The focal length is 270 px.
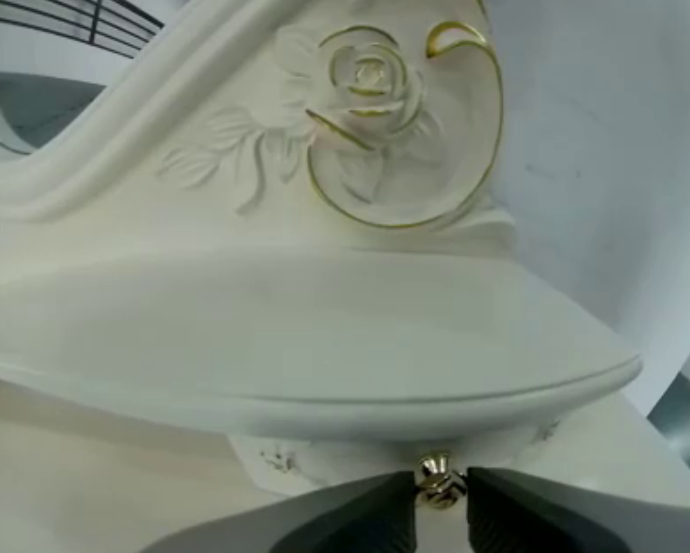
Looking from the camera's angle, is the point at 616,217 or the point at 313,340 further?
the point at 616,217

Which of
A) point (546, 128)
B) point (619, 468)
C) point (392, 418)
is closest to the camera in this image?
point (392, 418)

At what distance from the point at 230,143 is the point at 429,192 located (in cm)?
12.4

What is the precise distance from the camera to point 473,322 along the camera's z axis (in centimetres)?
9.5

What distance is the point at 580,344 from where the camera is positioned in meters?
0.078

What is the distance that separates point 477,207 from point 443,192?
0.029 m

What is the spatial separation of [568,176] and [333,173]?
0.205 metres

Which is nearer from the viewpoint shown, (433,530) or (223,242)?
(433,530)

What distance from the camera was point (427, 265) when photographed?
158mm

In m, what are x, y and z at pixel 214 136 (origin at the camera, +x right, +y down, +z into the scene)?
(-0.081, -0.086, 0.165)

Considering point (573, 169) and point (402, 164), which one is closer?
point (402, 164)

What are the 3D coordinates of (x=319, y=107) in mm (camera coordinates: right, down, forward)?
(-17, -89, 142)

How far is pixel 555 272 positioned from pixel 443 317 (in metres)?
0.207

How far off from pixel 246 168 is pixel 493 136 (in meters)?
0.151

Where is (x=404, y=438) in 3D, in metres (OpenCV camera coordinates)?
(0.014, 0.042, 0.060)

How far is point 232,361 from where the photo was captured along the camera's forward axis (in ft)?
0.267

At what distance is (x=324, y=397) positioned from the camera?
6.4 centimetres

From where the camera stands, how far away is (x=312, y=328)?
0.096m

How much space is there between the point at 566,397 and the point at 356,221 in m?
0.149

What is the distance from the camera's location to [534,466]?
0.105 m

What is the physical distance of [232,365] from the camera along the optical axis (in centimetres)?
8.0

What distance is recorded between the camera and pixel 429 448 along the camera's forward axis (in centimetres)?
8.9

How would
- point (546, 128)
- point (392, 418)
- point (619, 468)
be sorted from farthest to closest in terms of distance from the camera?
point (546, 128) → point (619, 468) → point (392, 418)
